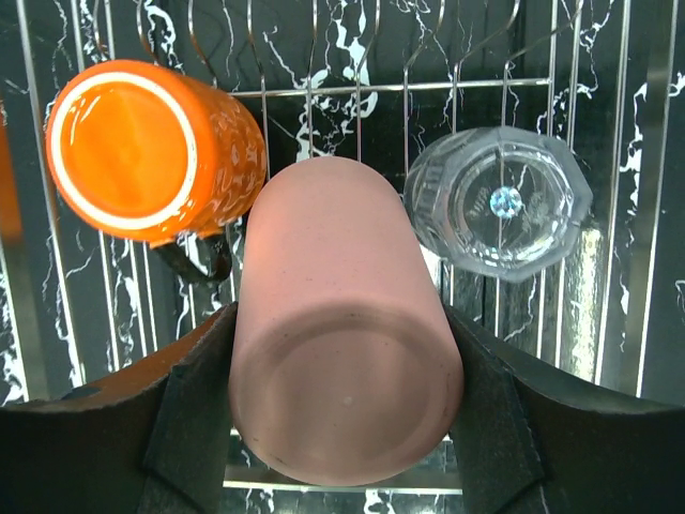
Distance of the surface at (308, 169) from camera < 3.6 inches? no
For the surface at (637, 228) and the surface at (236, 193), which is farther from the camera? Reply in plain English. It's the surface at (637, 228).
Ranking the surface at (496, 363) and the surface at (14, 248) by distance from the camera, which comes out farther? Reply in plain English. The surface at (14, 248) is further.
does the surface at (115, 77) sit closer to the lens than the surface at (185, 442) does no
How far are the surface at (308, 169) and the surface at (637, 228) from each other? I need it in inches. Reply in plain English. Estimated: 9.6 inches.
